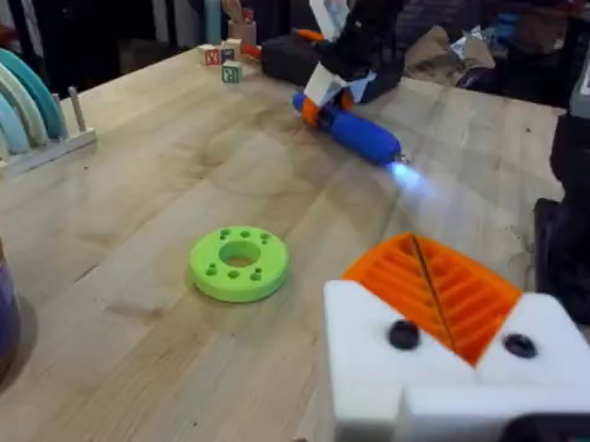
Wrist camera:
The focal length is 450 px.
- Compute the depth of the blue screwdriver seen at (360, 133) in camera coordinates.
- 24.1 in.
- depth from camera for point (534, 60)
- 69.5 in.
- What's the range from the camera to point (283, 352)?
- 13.6 in.
- What's the range from the camera to point (187, 82)?
- 31.7 in.
- From where the camera is, is point (0, 217) the more distant one compared to point (188, 300)?
- Yes.
- Find the real distance, not the image one, between point (534, 60) and the blue screwdriver seen at (360, 133).
- 60.2 in.
